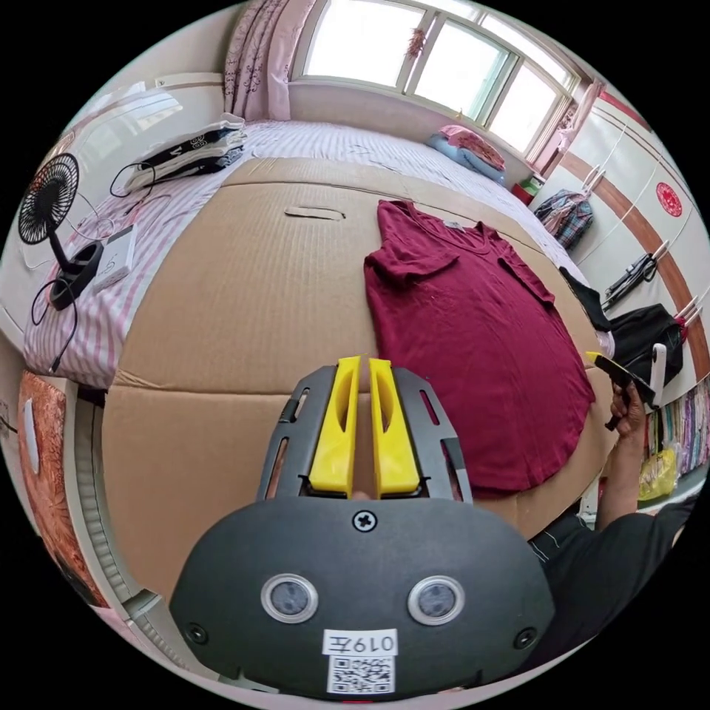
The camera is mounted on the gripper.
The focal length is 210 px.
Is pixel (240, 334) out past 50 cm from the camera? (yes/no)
no
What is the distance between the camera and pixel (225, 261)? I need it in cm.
30.8 cm
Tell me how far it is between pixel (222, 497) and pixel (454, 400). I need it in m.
0.321 m
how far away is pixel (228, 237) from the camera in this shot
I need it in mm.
337 mm
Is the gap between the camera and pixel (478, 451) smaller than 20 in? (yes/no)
yes
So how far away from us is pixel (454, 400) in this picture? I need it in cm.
27.6 cm
